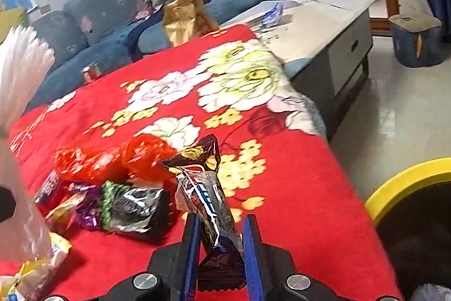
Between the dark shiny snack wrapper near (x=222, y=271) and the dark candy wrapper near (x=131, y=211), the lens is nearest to the dark shiny snack wrapper.
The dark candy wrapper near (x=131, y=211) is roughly 4.7 centimeters across.
